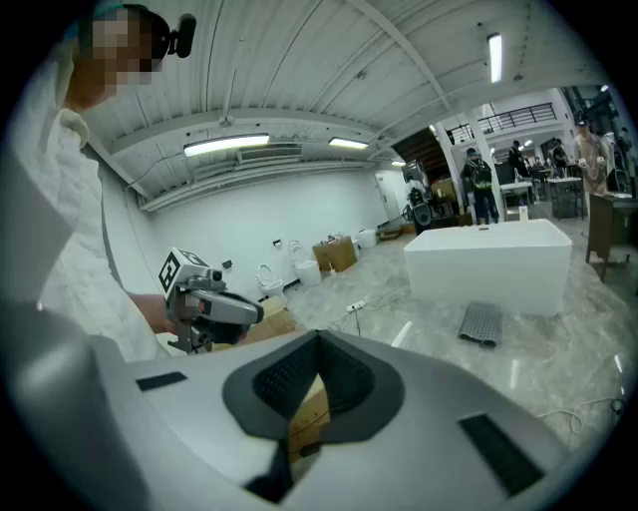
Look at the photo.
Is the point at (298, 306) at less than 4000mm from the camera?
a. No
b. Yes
b.
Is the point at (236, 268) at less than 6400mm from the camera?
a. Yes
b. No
a.
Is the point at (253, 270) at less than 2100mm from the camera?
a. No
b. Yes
a.
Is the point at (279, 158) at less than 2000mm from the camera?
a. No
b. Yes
a.
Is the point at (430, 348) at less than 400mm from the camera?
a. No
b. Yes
a.
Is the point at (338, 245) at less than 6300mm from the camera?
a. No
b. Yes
b.
